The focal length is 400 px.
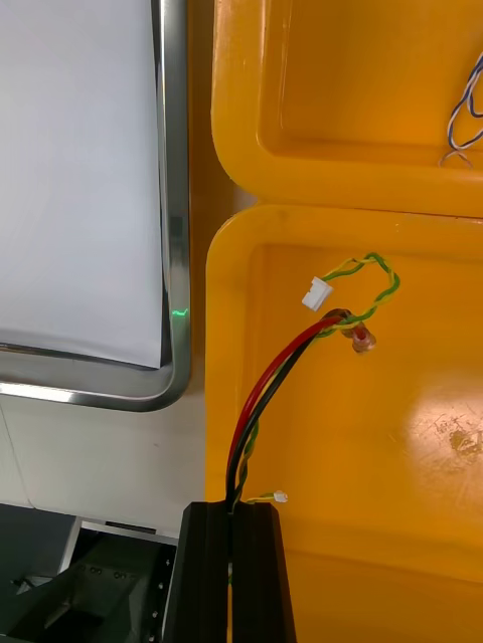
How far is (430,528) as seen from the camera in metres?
0.287

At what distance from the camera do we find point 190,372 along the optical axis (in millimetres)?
221

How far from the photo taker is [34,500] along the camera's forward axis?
35.1cm

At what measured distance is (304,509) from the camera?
297mm

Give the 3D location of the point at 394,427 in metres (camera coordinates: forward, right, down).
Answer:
(0.253, 0.104, 0.068)

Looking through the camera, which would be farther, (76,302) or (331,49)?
(76,302)

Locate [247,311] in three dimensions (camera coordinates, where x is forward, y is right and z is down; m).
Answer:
(0.164, 0.006, -0.004)

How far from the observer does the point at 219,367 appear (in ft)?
0.572

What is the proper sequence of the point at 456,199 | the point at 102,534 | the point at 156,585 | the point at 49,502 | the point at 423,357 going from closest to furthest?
the point at 456,199 < the point at 423,357 < the point at 49,502 < the point at 156,585 < the point at 102,534

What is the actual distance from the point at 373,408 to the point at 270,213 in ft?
0.527

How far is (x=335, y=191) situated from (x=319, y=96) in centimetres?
7.4

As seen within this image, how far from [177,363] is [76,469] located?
0.173 metres

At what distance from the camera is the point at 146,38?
0.581ft

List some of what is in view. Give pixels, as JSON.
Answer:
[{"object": "white plug", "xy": [315, 293]}]

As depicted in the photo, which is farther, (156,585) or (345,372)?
(156,585)

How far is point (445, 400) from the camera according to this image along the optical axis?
9.41 inches

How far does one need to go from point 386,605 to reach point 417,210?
30.1 cm

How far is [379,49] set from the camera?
0.170 metres
